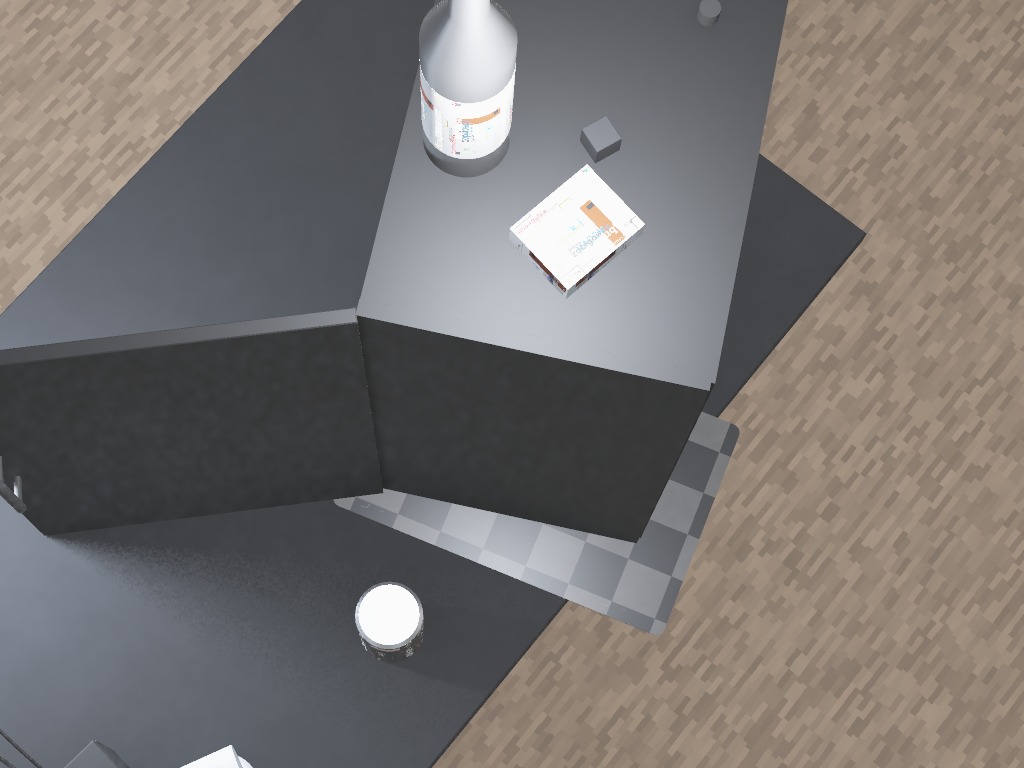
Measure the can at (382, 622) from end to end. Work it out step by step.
Real size ≈ 7.3 cm
Edge pixels: (356, 622), (423, 622)
Size in the image = 423 - 356 = 67 px
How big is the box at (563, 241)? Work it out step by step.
Real size ≈ 9.3 cm
Edge pixels: (535, 266), (617, 196)
Size in the image = √((617 - 535)² + (266 - 196)²) = 108 px
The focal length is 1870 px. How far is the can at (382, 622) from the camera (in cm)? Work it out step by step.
Depth = focal length × real size / size in the image = 1870 × 7.3 / 67 = 203.7 cm
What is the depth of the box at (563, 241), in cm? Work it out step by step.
Depth = focal length × real size / size in the image = 1870 × 9.3 / 108 = 161.0 cm
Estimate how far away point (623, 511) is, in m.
2.037
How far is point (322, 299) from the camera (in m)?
2.247
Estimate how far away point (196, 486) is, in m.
2.028
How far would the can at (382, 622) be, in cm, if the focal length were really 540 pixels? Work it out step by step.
Depth = focal length × real size / size in the image = 540 × 7.3 / 67 = 58.8 cm
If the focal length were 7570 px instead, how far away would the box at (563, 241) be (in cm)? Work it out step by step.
Depth = focal length × real size / size in the image = 7570 × 9.3 / 108 = 651.9 cm
